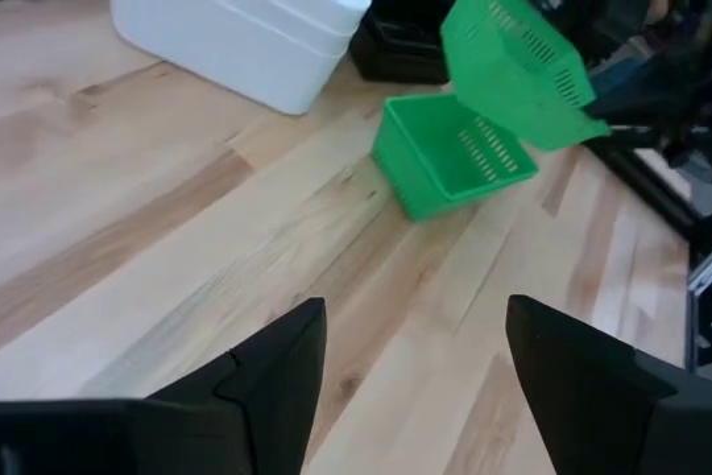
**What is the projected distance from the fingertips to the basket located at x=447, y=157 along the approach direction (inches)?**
That'd be 15.6 in.

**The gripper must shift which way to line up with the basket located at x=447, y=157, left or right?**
I'd say right.

